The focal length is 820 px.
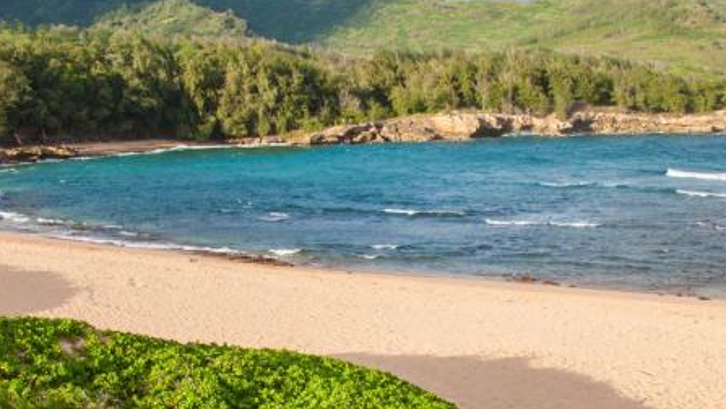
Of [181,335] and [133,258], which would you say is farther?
[133,258]

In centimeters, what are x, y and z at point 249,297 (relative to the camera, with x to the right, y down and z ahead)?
(-288, 242, 2117)

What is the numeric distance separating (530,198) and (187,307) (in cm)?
3192

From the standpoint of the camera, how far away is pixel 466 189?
55408 mm

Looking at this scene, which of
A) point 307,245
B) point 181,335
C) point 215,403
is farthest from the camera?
point 307,245

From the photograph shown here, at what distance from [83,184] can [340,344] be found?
47690mm

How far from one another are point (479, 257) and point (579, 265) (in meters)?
3.87

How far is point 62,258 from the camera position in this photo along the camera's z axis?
26288 mm

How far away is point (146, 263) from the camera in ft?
84.6

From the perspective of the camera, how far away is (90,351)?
8431 mm

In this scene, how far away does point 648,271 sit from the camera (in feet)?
88.8

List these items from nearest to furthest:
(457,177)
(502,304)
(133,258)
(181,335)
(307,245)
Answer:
(181,335) → (502,304) → (133,258) → (307,245) → (457,177)

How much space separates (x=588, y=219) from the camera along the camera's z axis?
3885 cm

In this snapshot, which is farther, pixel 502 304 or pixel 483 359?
pixel 502 304

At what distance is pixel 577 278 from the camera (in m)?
26.4

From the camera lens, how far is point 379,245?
33296 mm

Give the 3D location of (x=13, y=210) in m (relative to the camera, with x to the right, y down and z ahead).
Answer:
(-18.84, 0.36, 45.65)

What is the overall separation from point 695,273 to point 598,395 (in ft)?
48.8

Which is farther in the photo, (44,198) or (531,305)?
(44,198)

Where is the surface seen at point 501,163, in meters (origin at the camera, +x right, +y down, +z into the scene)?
(13.17, -3.86, 77.17)

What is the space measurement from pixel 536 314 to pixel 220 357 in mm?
11754

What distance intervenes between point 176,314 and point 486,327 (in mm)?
7234

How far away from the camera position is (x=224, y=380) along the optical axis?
8.31m
